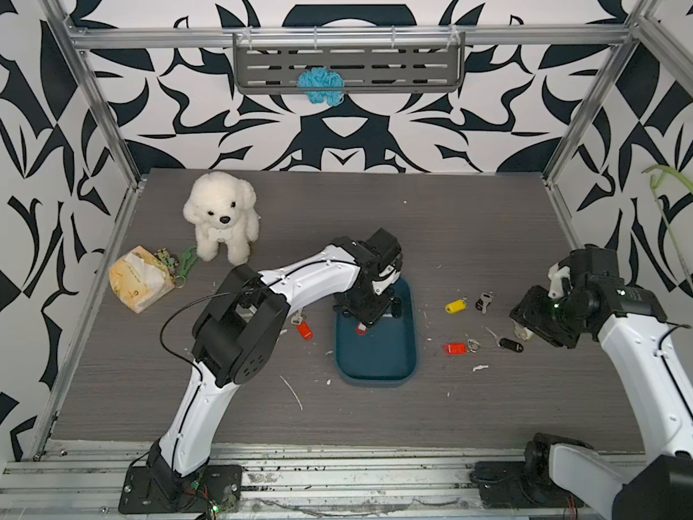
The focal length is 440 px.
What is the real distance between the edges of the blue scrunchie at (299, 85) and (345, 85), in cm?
9.6
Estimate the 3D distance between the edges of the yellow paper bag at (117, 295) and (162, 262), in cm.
11.4
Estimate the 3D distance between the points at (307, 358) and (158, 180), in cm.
66.7
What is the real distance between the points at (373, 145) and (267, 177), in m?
0.312
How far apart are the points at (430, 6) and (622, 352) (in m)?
0.733
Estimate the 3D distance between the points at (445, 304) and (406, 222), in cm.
26.0
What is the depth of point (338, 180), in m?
1.246
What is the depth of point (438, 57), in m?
0.990
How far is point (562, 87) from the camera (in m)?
1.058
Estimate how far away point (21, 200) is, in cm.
82.2
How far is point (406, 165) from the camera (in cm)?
125.6
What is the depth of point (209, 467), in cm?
76.6
